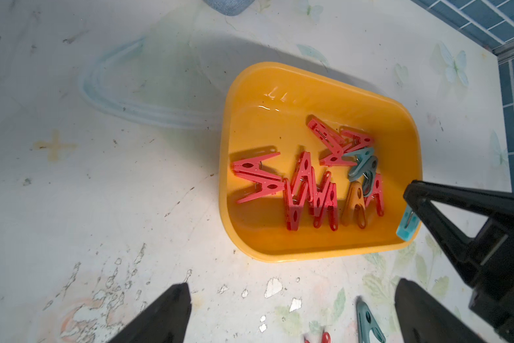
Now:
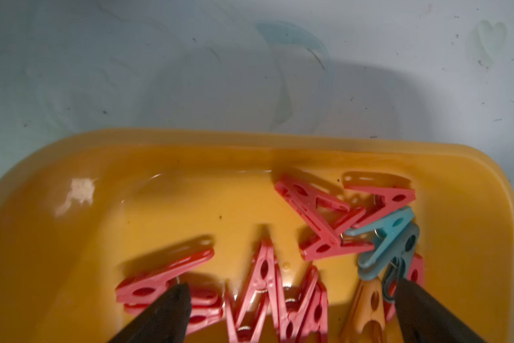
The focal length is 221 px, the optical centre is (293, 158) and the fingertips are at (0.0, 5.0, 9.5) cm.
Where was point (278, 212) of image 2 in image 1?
[308, 140]
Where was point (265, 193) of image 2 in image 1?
[302, 128]
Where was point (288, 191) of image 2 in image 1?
[317, 124]
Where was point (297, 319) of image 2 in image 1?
[321, 197]
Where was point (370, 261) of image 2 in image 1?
[355, 172]
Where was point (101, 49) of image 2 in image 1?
[225, 41]
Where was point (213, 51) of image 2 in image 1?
[277, 53]
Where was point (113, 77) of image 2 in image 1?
[230, 56]
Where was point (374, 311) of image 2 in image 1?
[359, 199]
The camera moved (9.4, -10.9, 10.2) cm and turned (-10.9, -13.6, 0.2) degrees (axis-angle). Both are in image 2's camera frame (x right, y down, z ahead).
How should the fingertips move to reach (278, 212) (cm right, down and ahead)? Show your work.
Same point in image 1: (308, 140)
Lens distortion: small
Corrected for the turn = (308, 140) rotated by (10.9, 13.6, -0.2) degrees = (364, 94)
Shift in y = 94 - 212 = -118 px
Pixels from centre = 94 - 158 = -64 px
Depth = (focal length * move down - pixels from centre * move ahead) / shift = (221 * (-10.9) - (-64) * 10.2) / (-118) = (-2408.9 - (-652.8)) / (-118) = -1756.1 / (-118) = 14.9 cm
Right of the camera ~ -1.0 cm
Down from the camera ~ 3.4 cm
Offset = (right, down, depth) - fingertips = (-1.0, 3.4, 14.9) - (0.0, 5.0, 9.5) = (-1.0, -1.6, 5.4) cm
Between the fingers? no
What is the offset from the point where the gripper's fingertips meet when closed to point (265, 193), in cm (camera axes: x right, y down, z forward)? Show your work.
Same point in image 1: (302, 128)
Lens distortion: small
Corrected for the turn = (302, 128) rotated by (10.9, 13.6, -0.2) degrees = (358, 81)
Shift in y = 81 - 193 = -112 px
Pixels from centre = 81 - 158 = -77 px
Depth = (focal length * move down - pixels from centre * move ahead) / shift = (221 * (-10.9) - (-77) * 10.2) / (-112) = (-2408.9 - (-785.4)) / (-112) = -1623.5 / (-112) = 14.5 cm
Right of the camera ~ -1.8 cm
Down from the camera ~ 2.1 cm
Offset = (right, down, depth) - fingertips = (-1.8, 2.1, 14.5) - (0.0, 5.0, 9.5) = (-1.8, -2.9, 5.0) cm
Between the fingers? no
